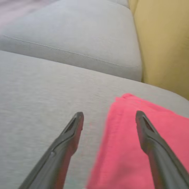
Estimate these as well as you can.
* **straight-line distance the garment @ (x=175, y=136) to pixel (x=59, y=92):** 0.221 meters.
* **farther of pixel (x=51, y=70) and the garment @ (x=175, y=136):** Pixel (x=51, y=70).
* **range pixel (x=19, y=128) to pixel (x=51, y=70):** 0.160 meters.
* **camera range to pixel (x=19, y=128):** 0.186 meters.
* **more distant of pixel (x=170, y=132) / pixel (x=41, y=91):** Pixel (x=41, y=91).
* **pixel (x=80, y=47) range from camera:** 0.477 meters.
